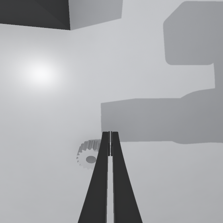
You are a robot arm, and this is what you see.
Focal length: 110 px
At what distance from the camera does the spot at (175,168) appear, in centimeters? 17.5
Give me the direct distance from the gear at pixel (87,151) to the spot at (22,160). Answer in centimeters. 10.4
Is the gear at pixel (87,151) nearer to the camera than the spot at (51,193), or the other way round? gear at pixel (87,151)
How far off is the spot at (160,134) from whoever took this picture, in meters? 0.146
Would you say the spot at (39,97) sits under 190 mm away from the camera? Yes.
